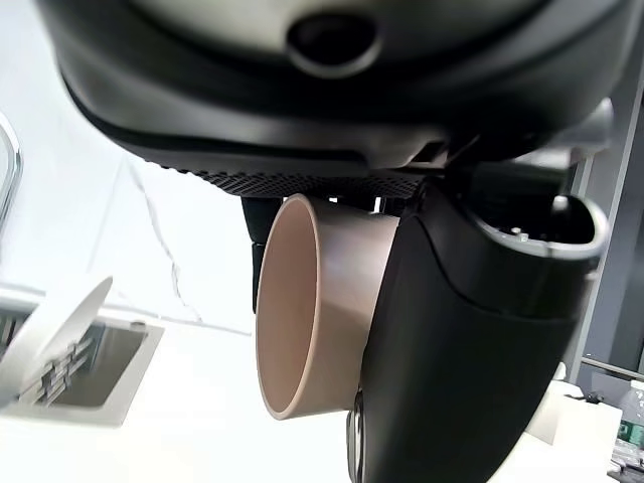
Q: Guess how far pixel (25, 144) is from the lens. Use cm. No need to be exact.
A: Roughly 59 cm
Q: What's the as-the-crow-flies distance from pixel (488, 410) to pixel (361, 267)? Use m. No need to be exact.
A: Roughly 0.05 m
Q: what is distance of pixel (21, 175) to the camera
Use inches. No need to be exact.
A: Roughly 23 in
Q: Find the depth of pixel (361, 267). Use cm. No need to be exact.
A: Roughly 9 cm
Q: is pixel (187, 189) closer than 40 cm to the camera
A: No
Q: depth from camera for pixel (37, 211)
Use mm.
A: Roughly 603 mm
